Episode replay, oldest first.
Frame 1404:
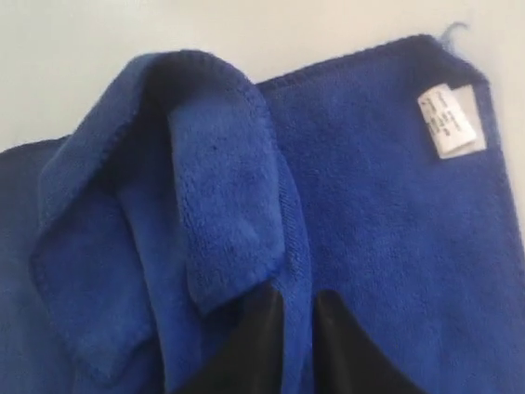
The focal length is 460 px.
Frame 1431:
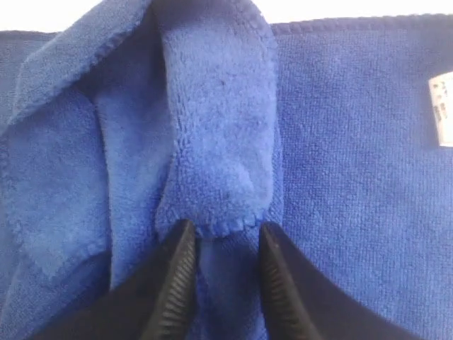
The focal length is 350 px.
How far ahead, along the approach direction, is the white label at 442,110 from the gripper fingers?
~27 mm
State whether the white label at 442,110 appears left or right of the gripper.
right
